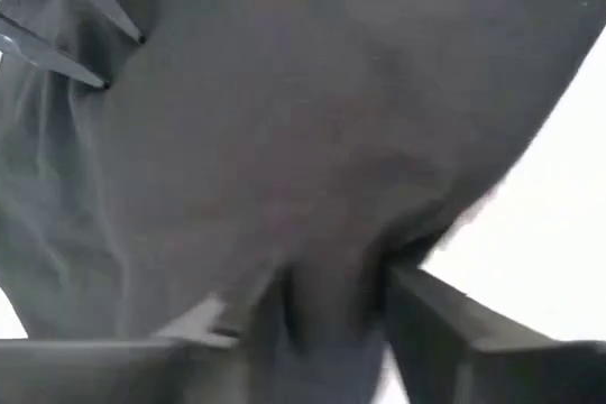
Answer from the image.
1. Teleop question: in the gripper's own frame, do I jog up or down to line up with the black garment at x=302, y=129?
Up.
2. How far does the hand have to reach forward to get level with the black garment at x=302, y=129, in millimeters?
About 42 millimeters.
